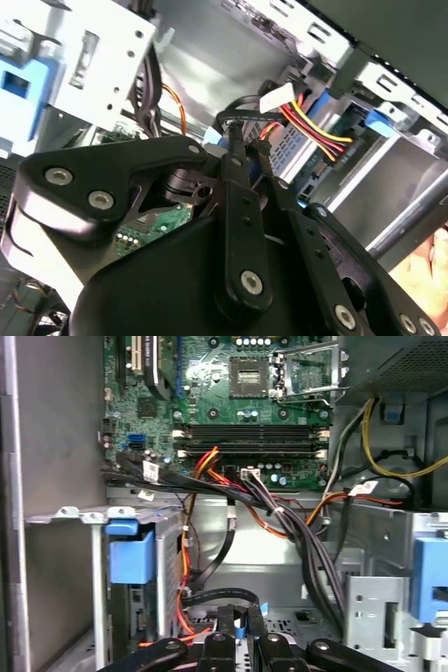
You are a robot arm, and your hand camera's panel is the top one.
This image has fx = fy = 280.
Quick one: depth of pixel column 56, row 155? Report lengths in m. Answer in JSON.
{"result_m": 0.074}
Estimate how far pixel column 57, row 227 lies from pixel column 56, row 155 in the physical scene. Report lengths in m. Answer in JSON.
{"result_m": 0.020}
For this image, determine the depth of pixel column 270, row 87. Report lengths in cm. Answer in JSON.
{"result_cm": 27.2}
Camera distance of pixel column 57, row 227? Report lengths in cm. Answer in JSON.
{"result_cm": 6.5}
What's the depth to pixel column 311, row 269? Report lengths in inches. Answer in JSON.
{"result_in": 3.0}
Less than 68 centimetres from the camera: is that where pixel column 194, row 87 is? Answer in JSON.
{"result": true}
